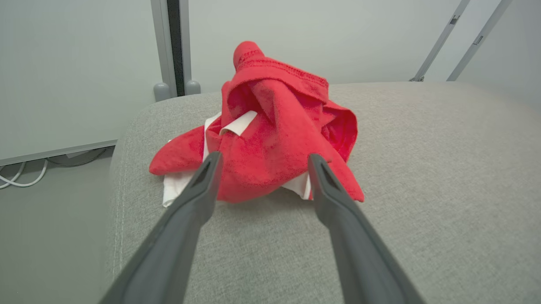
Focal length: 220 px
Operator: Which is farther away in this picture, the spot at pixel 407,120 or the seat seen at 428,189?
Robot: the spot at pixel 407,120
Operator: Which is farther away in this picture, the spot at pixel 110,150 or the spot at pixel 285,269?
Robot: the spot at pixel 110,150
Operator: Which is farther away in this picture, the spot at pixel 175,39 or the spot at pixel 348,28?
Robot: the spot at pixel 348,28
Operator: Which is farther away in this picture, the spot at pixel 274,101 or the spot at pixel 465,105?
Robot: the spot at pixel 465,105
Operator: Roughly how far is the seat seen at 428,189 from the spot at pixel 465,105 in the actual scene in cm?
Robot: 34.1 centimetres
